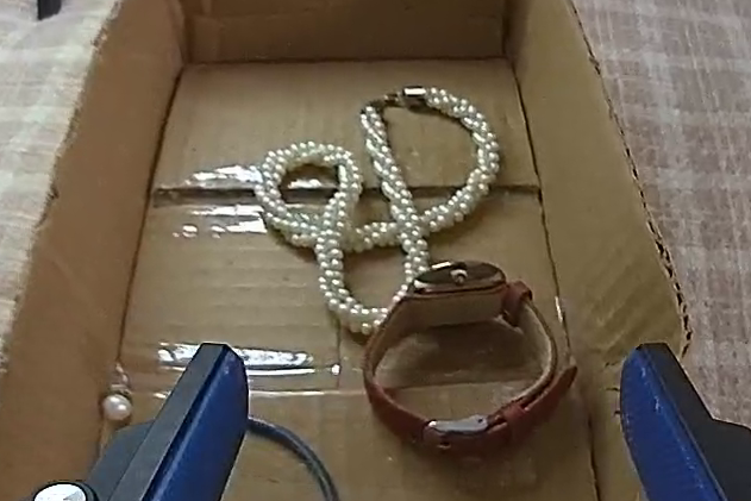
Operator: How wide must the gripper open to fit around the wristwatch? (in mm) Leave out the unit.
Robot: 60
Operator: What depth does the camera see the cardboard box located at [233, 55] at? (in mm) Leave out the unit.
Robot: 325
